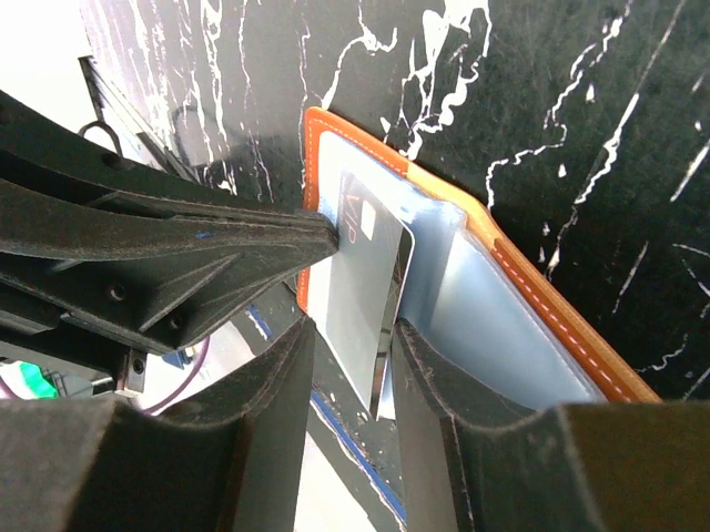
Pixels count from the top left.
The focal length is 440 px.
From the viewpoint of this photo, point (385, 438) is 23.5 cm away.
The distance from point (49, 287) to point (273, 273) is 7.4 cm.
In this image, the depth of point (273, 273) is roughly 17.3 cm.
The scene depth at point (617, 92) is 8.3 cm.
Point (185, 28) is farther from the camera than point (49, 287) by 11.9 cm.
